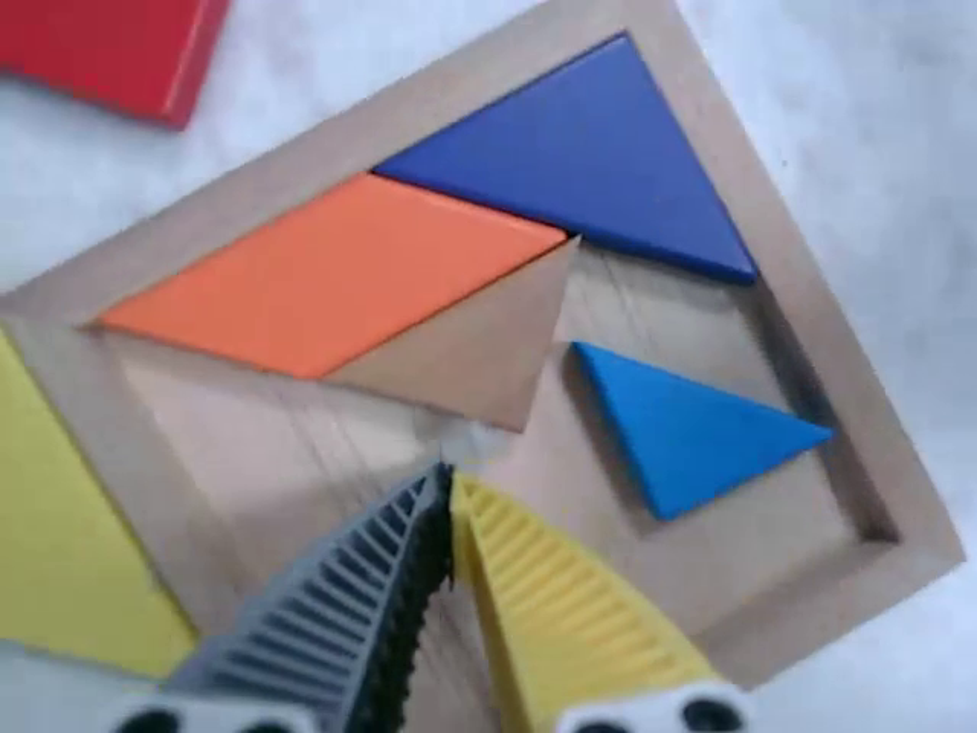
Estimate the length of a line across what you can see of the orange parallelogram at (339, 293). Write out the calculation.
Actual size ≈ 2.6 cm
Endpoints: (295, 211), (370, 349)
Apparent size = √((370 − 295)² + (349 − 211)²) = 157 px
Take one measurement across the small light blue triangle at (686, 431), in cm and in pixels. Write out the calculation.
Actual size ≈ 2.4 cm
Endpoints: (656, 517), (703, 384)
Apparent size = √((703 − 656)² + (517 − 384)²) = 141 px
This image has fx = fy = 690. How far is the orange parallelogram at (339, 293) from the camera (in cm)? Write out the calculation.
Depth = focal length × actual size ÷ apparent size = 690 × 2.6 ÷ 157 = 11.4 cm
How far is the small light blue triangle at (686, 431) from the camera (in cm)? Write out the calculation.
Depth = focal length × actual size ÷ apparent size = 690 × 2.4 ÷ 141 = 11.7 cm
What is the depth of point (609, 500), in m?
0.128
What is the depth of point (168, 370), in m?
0.120
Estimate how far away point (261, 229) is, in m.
0.113
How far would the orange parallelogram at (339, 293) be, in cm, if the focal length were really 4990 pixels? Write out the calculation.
Depth = focal length × actual size ÷ apparent size = 4990 × 2.6 ÷ 157 = 82.6 cm
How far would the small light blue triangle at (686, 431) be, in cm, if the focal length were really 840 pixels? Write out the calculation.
Depth = focal length × actual size ÷ apparent size = 840 × 2.4 ÷ 141 = 14.3 cm
